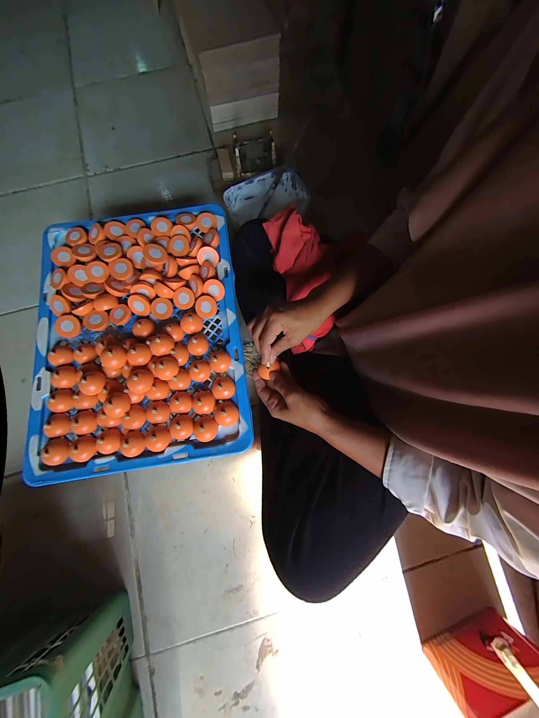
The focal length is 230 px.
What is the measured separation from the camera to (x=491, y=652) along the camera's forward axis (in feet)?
1.28

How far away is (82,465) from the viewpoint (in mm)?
358

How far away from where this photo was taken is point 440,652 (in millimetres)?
419

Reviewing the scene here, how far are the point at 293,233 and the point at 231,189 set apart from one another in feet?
1.01

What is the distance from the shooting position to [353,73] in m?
0.81

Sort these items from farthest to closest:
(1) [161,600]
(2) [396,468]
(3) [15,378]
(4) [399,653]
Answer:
(4) [399,653] > (3) [15,378] > (1) [161,600] > (2) [396,468]

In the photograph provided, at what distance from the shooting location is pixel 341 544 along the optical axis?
0.30 meters

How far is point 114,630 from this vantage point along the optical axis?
1.346ft

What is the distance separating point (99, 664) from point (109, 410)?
1.282 feet

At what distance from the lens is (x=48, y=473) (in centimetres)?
35.4

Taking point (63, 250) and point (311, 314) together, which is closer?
point (311, 314)

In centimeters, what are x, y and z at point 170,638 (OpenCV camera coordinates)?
(-19.1, 54.1, 44.8)

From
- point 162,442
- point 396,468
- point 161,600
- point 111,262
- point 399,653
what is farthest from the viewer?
point 399,653

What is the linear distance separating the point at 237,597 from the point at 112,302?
61.5cm

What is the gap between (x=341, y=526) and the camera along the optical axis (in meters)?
0.30

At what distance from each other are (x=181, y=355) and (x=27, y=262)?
0.63 meters

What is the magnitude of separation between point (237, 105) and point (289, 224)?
0.63 meters

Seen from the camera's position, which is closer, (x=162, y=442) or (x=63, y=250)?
(x=162, y=442)

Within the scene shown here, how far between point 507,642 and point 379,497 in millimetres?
377

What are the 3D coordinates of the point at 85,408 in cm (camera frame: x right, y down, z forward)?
(-30.3, 8.1, 38.2)

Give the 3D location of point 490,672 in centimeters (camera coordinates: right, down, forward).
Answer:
(34.8, 49.4, 36.5)

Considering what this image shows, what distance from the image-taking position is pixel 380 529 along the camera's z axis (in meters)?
0.32

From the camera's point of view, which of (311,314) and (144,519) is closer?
(311,314)
